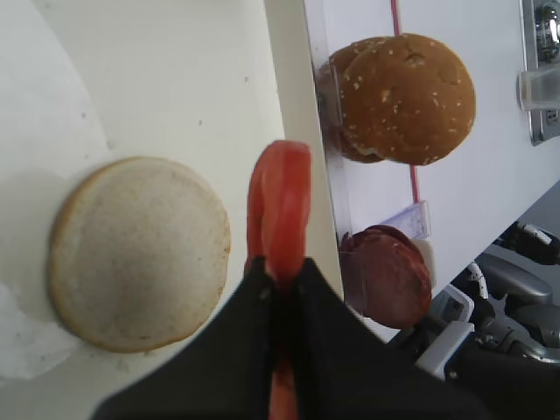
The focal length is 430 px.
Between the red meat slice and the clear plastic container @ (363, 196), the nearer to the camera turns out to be the red meat slice.
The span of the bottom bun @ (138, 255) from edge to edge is 8.3 centimetres.
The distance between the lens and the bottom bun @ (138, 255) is 18.7 centimetres.
